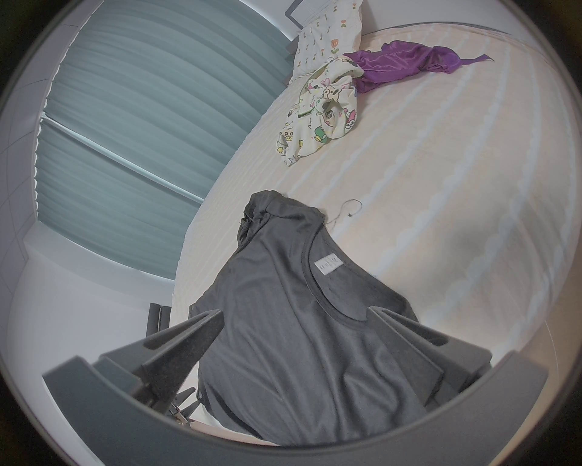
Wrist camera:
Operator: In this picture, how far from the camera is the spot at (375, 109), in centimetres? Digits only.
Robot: 24
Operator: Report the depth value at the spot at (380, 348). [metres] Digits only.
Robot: 0.12
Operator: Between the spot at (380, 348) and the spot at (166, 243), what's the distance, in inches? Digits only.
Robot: 92
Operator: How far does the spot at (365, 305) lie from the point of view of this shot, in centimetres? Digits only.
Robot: 15
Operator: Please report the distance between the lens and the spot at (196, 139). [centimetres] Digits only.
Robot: 118
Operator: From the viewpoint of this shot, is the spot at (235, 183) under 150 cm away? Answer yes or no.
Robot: Yes.
